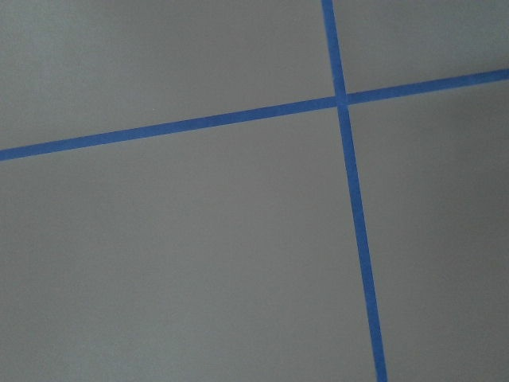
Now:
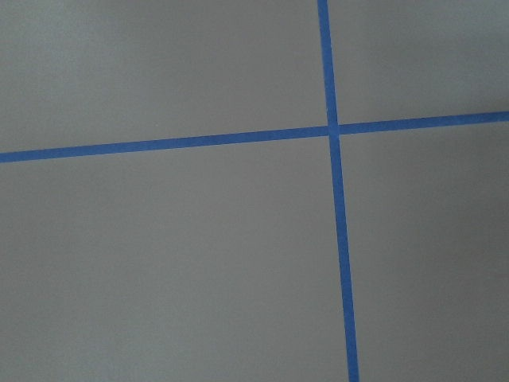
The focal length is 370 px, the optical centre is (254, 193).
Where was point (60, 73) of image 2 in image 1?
[43, 61]
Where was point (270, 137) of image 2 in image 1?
[274, 113]
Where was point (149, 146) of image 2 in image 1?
[146, 133]
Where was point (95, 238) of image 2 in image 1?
[97, 234]
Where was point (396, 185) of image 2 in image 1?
[411, 154]
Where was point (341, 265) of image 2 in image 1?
[359, 242]
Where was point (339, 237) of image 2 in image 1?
[355, 213]
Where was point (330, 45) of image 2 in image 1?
[332, 9]
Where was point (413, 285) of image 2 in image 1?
[435, 257]
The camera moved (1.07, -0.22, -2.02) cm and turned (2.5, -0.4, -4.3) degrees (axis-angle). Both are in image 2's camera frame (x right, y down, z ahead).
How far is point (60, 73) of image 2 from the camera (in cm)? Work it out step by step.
In image 1: (43, 61)
Lens distortion: small
With the camera's turn undone = (43, 61) rotated by (-2.5, 0.4, 4.3) degrees = (59, 64)
Disparity in y = 64 - 73 = -9 px, too small to triangulate
Depth by eye: about 37.0 cm
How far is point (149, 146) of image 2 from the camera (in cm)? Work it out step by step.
In image 1: (146, 133)
Lens distortion: small
With the camera's turn undone = (146, 133) rotated by (-2.5, 0.4, 4.3) degrees = (154, 142)
Disparity in x = 154 - 149 = 5 px, too small to triangulate
Depth by eye: about 36.5 cm
